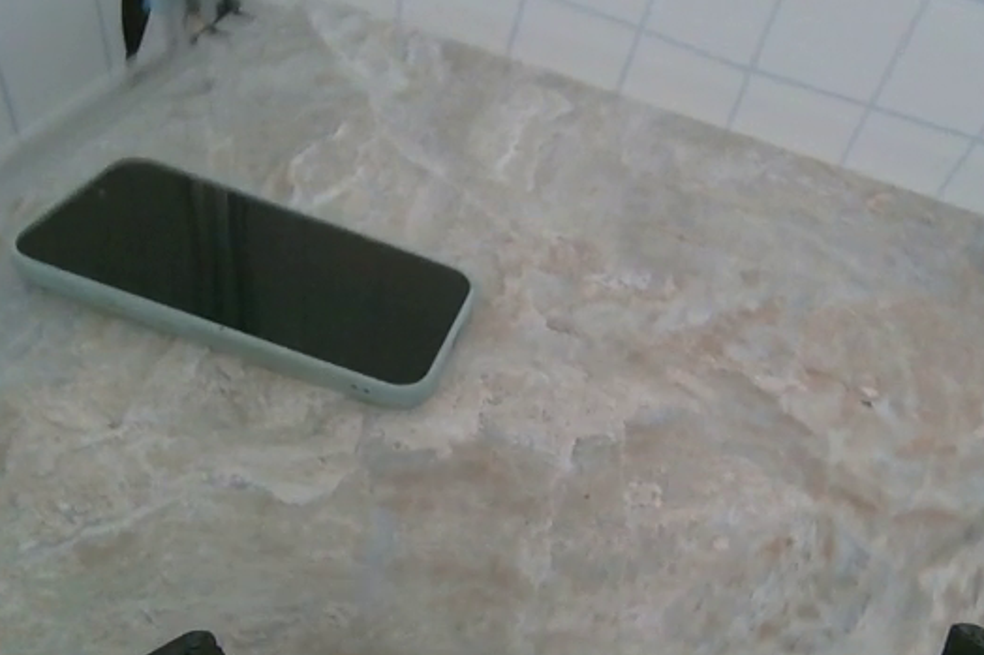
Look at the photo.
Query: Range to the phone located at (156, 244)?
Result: About 26.1 cm from the camera.
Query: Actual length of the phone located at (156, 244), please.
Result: Probably 15.0 cm.
